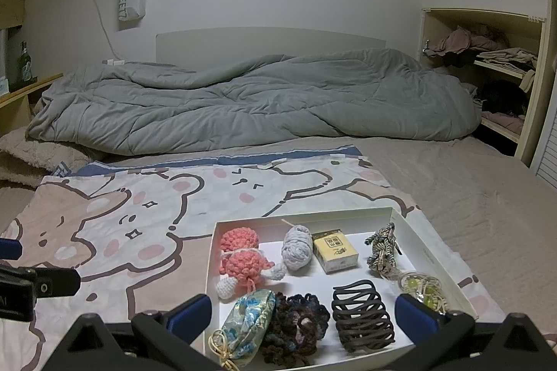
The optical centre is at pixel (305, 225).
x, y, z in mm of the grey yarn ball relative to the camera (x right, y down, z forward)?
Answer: (-11, 34, 416)
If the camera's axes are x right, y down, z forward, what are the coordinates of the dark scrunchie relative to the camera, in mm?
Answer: (-10, 112, 293)
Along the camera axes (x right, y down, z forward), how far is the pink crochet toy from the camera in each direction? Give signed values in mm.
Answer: (-85, 45, 379)
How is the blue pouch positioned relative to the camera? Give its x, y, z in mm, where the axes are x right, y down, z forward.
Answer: (-57, 96, 270)
